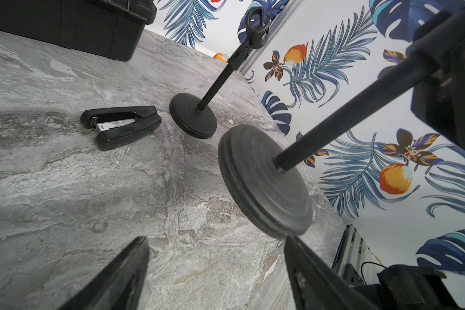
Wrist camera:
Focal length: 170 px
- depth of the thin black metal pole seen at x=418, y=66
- about 0.100 metres
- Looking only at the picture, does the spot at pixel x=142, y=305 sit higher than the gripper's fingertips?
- no
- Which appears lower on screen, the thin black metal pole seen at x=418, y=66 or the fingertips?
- the fingertips
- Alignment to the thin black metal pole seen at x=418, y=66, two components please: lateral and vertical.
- right: 0.116 metres; up: 0.081 metres
